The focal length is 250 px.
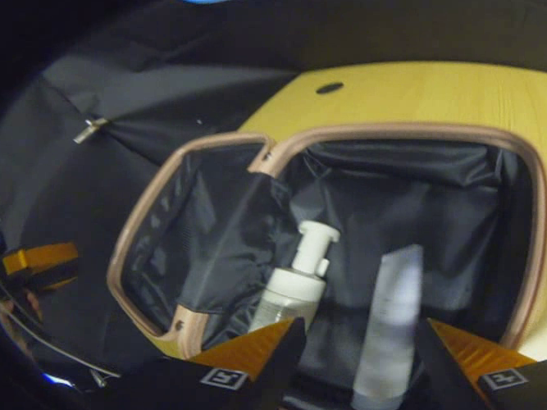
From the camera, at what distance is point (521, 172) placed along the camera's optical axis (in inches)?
4.37

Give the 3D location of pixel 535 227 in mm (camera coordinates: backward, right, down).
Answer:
(-81, 149, 6)

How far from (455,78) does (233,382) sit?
16.06 inches

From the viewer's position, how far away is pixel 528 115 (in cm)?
14.9

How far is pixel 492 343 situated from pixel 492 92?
0.329 m

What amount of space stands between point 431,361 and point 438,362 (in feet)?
0.037

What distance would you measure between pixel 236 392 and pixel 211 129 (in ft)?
1.879

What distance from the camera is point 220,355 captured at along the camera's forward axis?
0.313 ft

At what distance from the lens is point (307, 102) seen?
1.197 feet

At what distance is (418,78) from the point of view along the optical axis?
0.854ft

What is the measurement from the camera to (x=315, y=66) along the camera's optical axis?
415mm

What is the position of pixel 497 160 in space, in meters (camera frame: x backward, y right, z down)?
(-0.132, 0.167, -0.052)

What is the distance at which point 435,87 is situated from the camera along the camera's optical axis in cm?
24.1

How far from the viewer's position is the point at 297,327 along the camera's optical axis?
0.433ft

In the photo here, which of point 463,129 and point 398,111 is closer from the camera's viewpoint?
point 463,129

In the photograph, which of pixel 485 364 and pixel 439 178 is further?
pixel 439 178

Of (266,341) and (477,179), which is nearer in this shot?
(266,341)

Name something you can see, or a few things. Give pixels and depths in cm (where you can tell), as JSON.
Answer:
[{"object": "pale slim bottle", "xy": [389, 331]}, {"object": "suitcase", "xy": [539, 200], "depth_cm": 8.4}, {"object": "white pump bottle", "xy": [298, 284]}]
